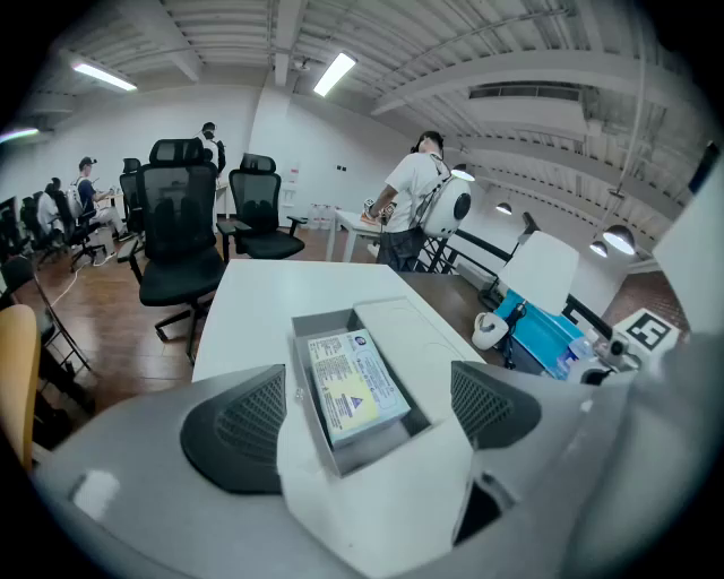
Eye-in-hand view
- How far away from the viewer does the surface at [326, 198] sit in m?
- 3.07 metres.
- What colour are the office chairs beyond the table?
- The office chairs are black.
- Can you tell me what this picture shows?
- A wide-angle view from a gripper over a white table with a packaged item in a grey tray, in a large room with office chairs and several people in the background.
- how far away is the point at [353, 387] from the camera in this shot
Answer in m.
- Around 0.18 metres.
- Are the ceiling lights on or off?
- They are on.
